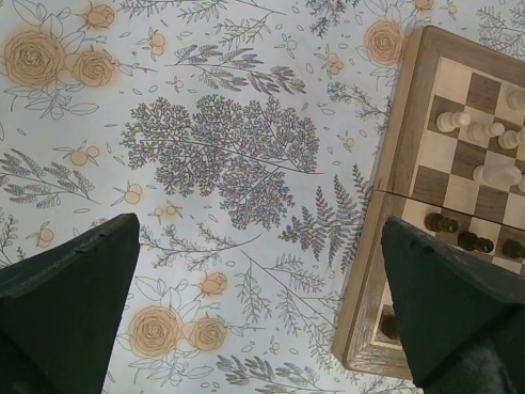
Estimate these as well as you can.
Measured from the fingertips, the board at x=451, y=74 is 27.3 centimeters away.
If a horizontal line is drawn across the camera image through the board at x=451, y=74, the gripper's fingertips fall below it.
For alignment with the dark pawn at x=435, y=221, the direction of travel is right.
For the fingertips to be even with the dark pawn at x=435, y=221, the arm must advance 10.4 centimeters.
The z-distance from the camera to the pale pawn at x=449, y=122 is 33.7 centimeters.
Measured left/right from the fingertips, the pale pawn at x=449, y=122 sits 15.3 centimeters to the right.
